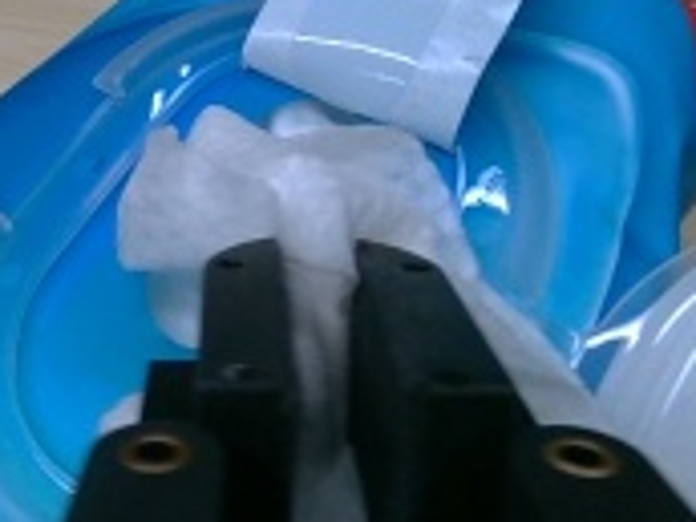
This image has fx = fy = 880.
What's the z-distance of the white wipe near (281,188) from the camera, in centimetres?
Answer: 10.2
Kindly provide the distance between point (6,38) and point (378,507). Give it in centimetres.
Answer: 21.2
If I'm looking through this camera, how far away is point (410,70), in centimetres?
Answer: 12.4
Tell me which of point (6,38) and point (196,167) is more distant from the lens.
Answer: point (6,38)
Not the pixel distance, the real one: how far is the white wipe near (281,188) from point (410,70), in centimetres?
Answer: 3.3
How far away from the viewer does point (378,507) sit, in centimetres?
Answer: 8.1
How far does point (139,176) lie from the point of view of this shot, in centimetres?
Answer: 11.3
